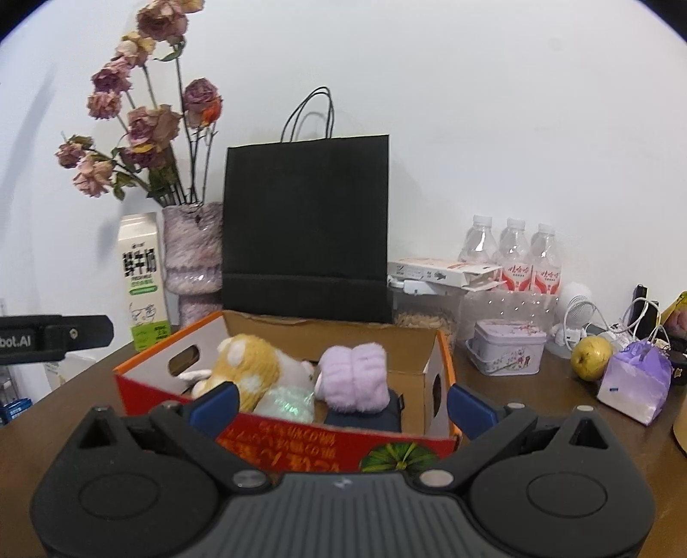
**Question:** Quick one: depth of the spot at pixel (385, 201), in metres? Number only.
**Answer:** 0.396

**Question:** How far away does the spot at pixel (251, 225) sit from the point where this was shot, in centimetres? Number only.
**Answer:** 44.5

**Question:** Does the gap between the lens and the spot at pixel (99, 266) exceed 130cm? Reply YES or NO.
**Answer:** NO

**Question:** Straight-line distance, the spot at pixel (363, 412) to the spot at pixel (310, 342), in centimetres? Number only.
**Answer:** 20.9

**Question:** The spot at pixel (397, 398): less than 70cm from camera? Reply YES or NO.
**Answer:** YES

